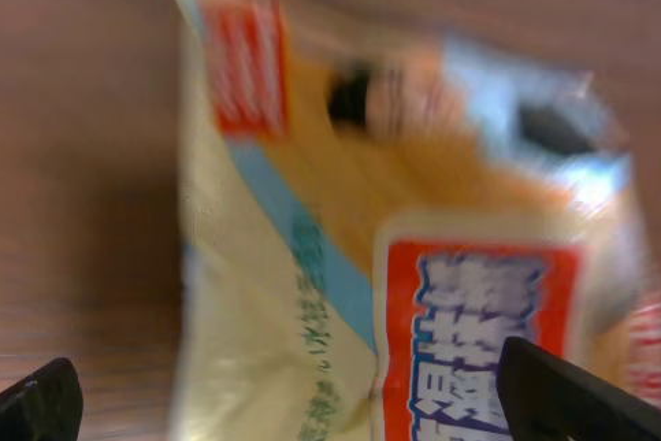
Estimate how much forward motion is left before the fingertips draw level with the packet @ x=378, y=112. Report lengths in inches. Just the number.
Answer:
3.9
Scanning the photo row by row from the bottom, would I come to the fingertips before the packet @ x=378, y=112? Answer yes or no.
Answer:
yes
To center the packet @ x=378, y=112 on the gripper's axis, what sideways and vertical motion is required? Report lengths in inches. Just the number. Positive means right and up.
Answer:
[1.5, 1.6]
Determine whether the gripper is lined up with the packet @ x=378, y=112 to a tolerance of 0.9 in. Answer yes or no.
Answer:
no
